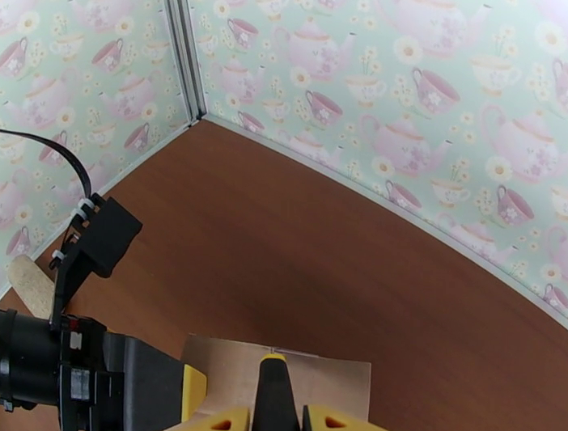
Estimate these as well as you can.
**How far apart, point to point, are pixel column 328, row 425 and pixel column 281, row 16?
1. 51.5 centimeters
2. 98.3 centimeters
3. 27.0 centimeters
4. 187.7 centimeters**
1

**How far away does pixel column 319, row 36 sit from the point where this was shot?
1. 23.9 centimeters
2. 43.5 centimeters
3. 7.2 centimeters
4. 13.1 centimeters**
2

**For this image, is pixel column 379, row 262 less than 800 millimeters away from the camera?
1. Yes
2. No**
1

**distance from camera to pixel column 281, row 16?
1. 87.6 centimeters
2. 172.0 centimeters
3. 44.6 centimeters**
3

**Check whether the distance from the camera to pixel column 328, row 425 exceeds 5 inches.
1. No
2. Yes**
1

